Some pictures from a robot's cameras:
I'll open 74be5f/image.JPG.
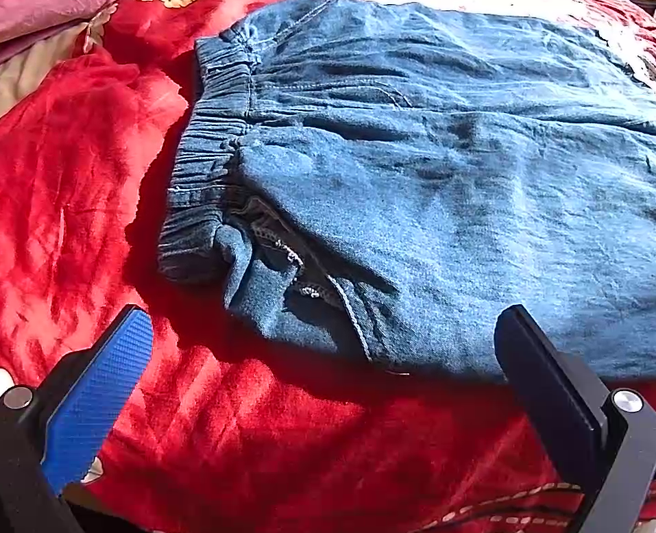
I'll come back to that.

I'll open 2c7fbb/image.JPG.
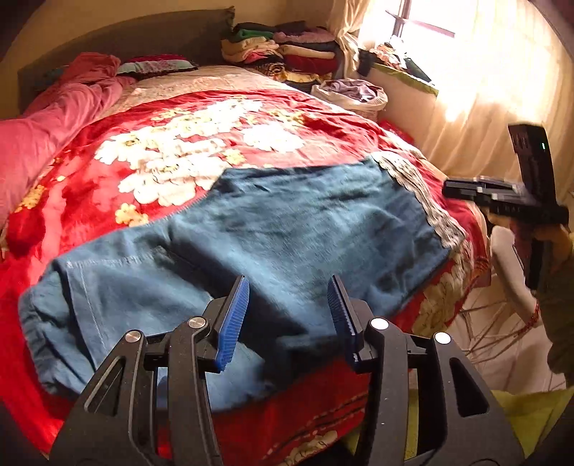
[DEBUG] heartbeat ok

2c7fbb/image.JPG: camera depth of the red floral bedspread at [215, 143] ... 327 mm
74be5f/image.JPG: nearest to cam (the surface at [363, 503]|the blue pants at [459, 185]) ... the surface at [363, 503]
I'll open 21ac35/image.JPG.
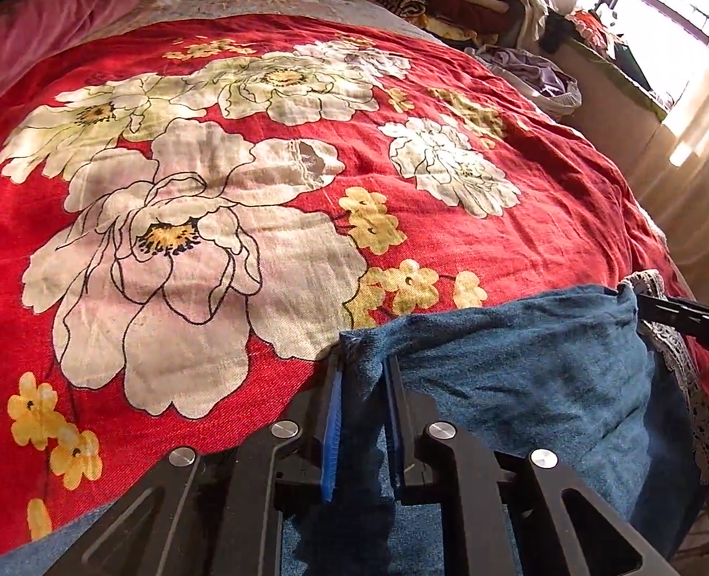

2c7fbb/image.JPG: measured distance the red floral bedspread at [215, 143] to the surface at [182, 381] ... 344 mm
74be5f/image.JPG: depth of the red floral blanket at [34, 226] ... 196 mm
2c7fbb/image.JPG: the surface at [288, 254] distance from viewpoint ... 200 mm
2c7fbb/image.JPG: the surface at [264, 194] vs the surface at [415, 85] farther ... the surface at [415, 85]
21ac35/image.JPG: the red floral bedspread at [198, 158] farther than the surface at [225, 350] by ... 45 mm
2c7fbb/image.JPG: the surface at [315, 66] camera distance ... 1477 mm
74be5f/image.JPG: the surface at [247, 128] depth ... 217 mm
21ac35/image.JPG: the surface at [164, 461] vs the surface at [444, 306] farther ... the surface at [444, 306]
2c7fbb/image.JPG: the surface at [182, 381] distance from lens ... 46 mm
